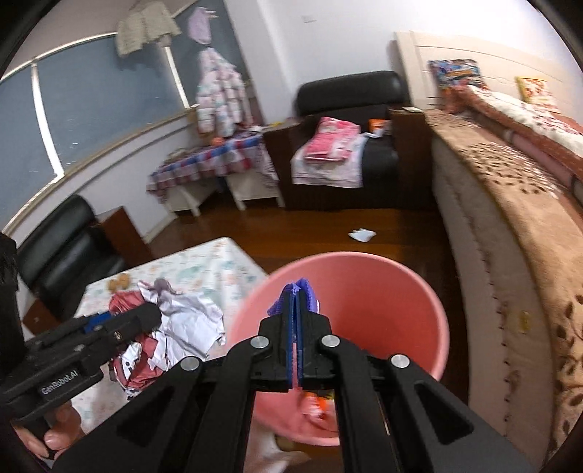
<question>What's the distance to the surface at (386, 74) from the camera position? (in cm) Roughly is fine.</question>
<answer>Approximately 117 cm.</answer>
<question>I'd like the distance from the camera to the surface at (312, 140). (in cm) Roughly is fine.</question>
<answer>119 cm or so.</answer>
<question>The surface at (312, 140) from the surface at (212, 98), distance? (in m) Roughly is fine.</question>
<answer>Around 0.86 m, point to point.</answer>
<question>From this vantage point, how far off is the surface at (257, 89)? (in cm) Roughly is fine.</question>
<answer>That's 157 cm.</answer>
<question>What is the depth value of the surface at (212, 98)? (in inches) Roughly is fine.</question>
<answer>About 53 in from the camera.</answer>
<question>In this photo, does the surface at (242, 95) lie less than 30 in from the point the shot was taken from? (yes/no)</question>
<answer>no</answer>
